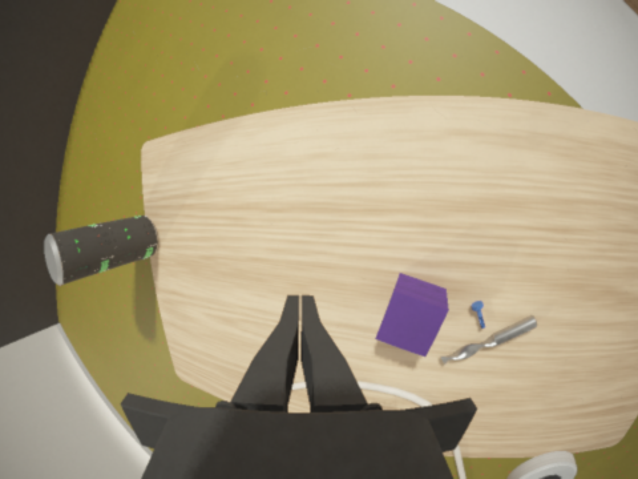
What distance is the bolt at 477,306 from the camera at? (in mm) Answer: 183 mm
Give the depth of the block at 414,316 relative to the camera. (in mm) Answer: 173 mm
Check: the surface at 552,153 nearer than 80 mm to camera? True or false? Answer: false
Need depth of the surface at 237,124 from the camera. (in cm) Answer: 23.5 cm
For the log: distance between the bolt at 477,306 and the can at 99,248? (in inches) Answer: 13.4 in
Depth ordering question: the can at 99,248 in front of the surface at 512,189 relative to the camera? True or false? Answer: false
